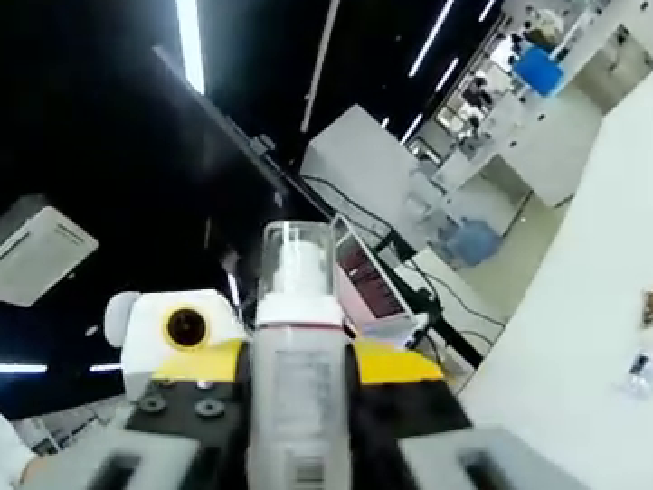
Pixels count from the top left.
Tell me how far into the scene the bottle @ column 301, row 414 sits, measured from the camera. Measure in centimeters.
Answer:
9.7
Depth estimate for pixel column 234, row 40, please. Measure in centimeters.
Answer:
246.8
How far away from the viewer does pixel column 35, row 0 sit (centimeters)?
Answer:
111.6
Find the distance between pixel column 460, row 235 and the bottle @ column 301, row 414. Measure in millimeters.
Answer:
3695
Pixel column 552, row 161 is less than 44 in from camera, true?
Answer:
No.
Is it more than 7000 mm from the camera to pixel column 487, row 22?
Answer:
No.
